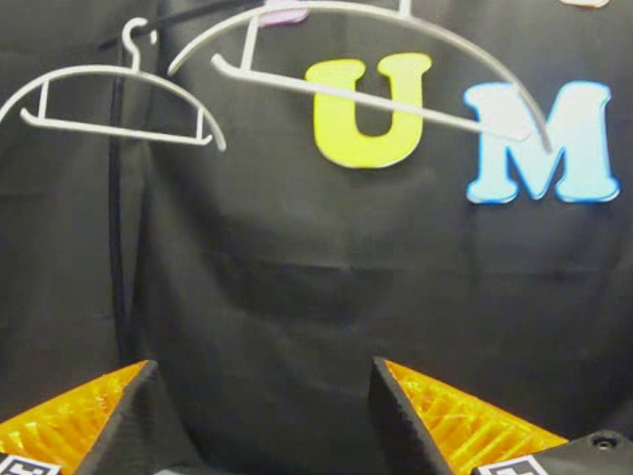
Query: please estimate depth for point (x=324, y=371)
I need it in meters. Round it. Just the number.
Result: 1.09
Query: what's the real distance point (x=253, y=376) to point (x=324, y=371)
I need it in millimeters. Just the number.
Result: 222
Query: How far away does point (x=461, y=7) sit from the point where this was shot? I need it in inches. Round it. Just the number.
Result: 34
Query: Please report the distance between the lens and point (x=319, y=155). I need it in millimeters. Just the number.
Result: 1056
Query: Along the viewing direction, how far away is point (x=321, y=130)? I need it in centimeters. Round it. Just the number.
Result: 105
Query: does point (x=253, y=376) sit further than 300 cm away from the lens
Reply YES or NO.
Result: NO
